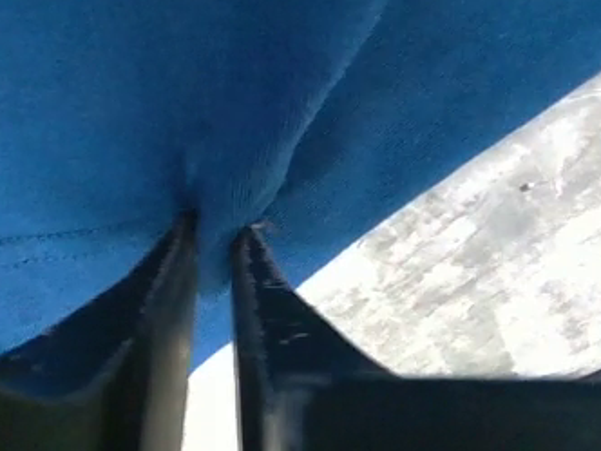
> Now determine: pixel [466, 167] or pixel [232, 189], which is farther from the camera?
It would be pixel [466, 167].
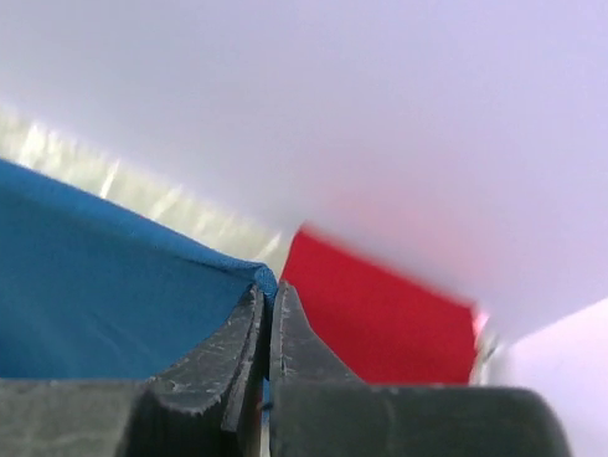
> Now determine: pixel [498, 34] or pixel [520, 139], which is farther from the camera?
It would be pixel [520, 139].
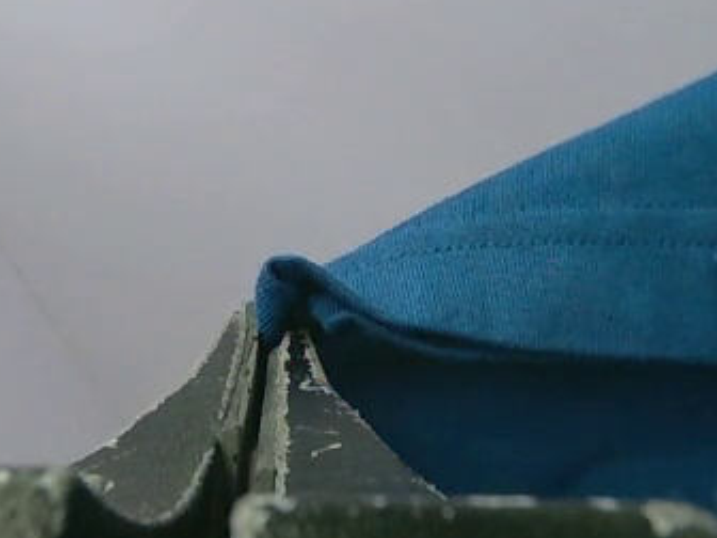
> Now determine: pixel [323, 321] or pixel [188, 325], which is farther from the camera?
It would be pixel [188, 325].
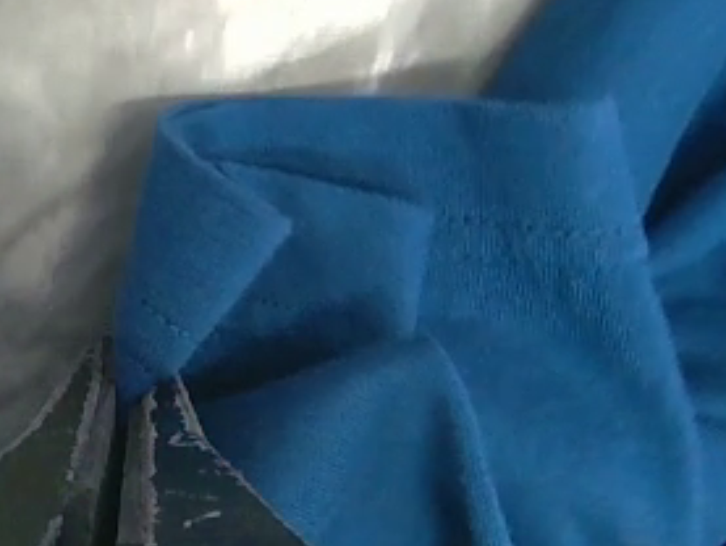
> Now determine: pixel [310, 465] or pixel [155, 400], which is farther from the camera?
It would be pixel [310, 465].
